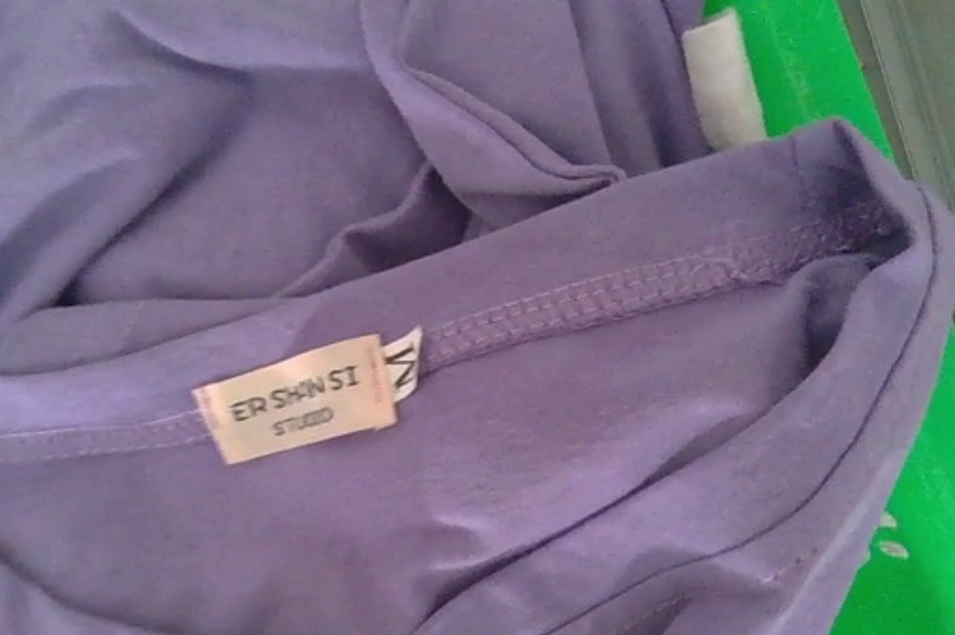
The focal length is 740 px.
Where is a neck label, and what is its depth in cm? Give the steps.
Pixel: (307, 408)
Edge pixels: (305, 354), (326, 438)
Span in the image = √((326 - 305)² + (438 - 354)²) = 87 px
Actual span ≈ 1.6 cm
Depth = focal length × actual span / span in the image = 740 × 1.6 / 87 = 13.6 cm
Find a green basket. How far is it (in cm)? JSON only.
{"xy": [937, 577], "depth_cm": 15.7}
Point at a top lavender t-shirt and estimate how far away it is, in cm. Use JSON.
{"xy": [431, 521], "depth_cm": 13.3}
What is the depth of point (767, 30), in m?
0.135
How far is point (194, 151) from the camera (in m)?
0.140
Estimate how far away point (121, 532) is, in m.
0.146
